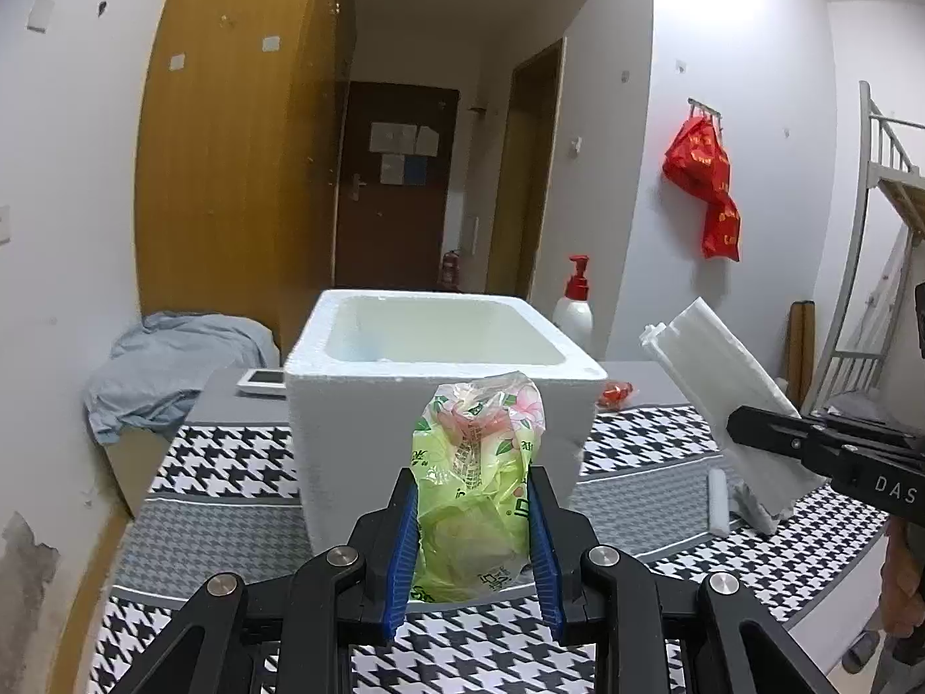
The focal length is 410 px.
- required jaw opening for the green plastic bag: 30 millimetres
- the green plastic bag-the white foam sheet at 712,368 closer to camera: the green plastic bag
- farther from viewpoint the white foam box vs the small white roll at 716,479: the small white roll
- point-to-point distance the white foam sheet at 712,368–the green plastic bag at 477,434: 126 millimetres
